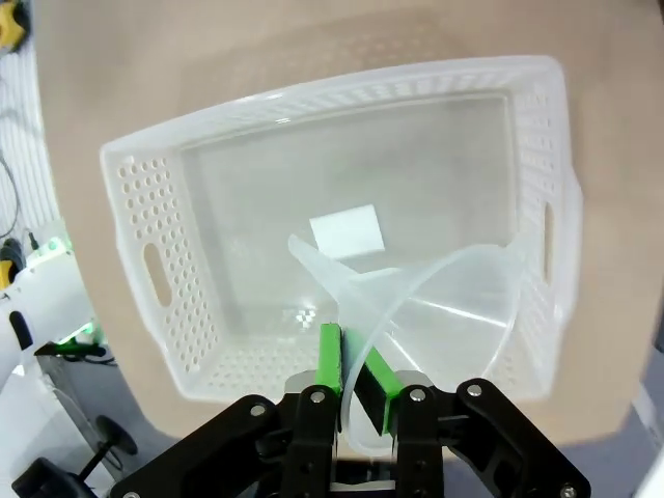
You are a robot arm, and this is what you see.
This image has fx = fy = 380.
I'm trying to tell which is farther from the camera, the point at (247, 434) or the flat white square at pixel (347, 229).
the flat white square at pixel (347, 229)

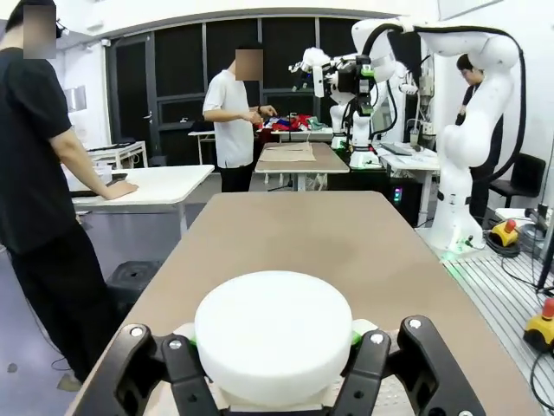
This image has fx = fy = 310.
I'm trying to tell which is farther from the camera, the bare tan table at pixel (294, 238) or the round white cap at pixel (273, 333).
the bare tan table

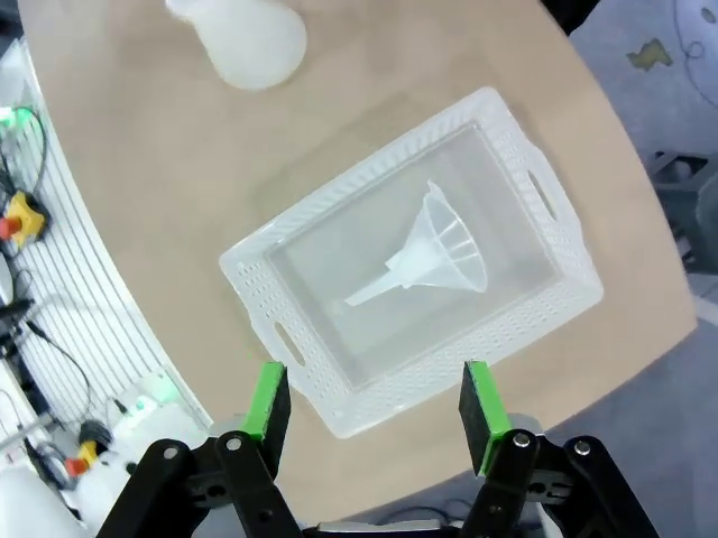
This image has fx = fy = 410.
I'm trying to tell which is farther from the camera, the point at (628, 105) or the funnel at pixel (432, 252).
the point at (628, 105)

